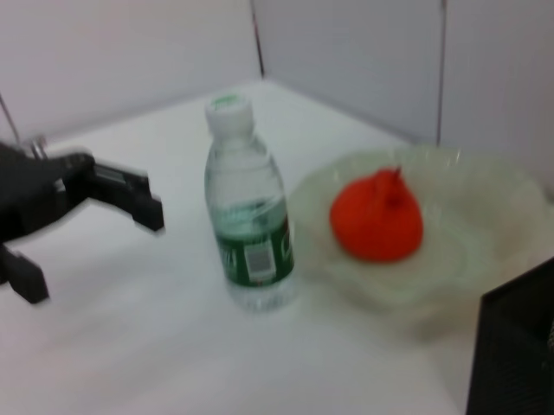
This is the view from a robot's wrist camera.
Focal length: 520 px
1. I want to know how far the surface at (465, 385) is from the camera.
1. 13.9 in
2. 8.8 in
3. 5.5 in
1. 13.9 in
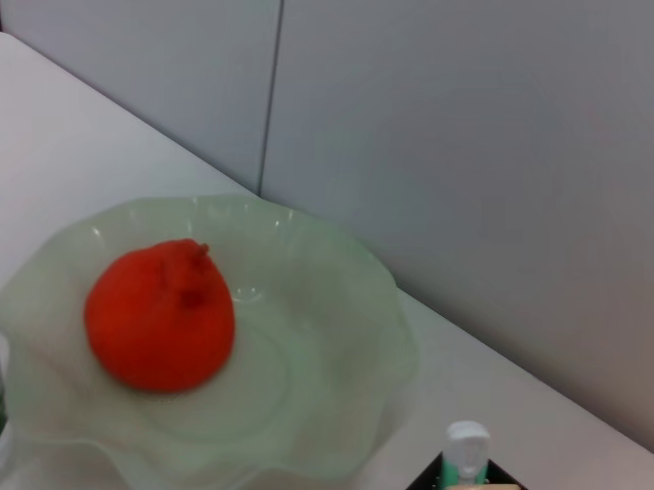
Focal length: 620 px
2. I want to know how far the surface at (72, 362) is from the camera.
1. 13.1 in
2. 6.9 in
1. 13.1 in
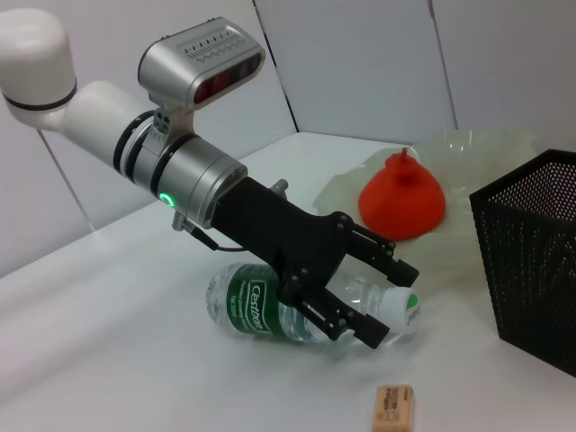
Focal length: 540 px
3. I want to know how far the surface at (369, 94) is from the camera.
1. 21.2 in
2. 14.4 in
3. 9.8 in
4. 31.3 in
4. 31.3 in
